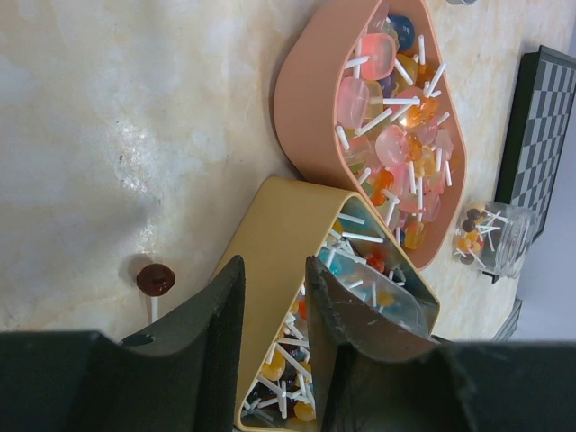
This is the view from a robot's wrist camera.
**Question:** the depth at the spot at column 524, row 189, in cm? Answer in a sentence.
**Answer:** The spot at column 524, row 189 appears at a camera distance of 57.8 cm.

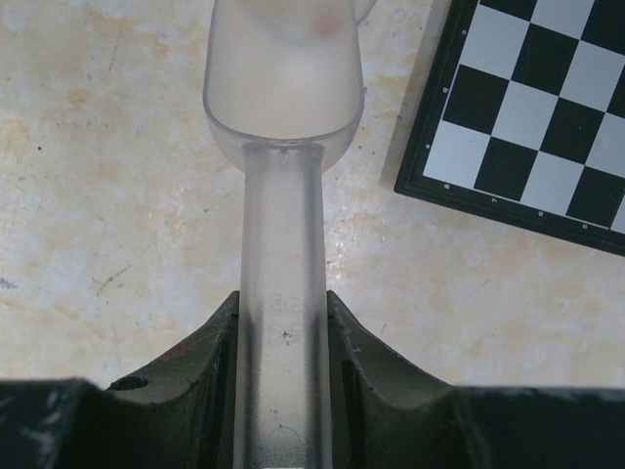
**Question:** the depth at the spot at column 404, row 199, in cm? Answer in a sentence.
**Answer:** The spot at column 404, row 199 appears at a camera distance of 30.0 cm.

